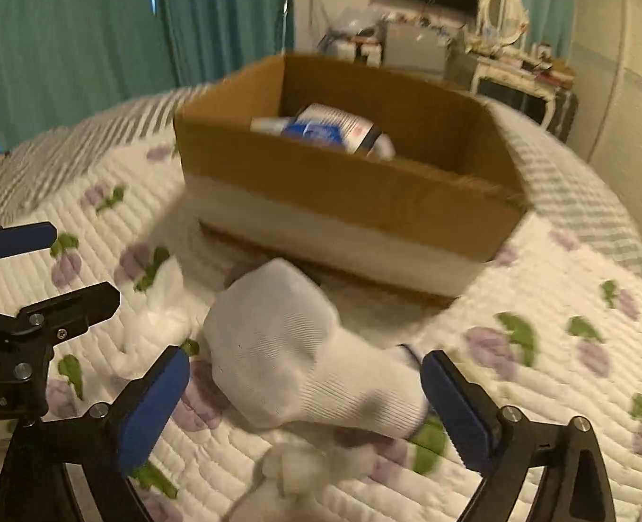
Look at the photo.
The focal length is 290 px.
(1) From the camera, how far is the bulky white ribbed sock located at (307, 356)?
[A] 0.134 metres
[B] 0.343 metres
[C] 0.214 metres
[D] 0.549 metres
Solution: A
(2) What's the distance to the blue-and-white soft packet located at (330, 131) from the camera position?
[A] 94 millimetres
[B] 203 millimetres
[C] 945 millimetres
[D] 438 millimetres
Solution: B
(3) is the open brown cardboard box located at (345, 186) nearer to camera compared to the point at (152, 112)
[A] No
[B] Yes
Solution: B
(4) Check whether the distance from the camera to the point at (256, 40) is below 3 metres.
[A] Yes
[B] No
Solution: A
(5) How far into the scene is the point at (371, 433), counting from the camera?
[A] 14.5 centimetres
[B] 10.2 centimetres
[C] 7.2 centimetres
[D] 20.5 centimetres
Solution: A
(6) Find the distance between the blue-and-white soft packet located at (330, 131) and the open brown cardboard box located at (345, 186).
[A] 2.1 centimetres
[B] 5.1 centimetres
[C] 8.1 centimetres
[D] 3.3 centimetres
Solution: C
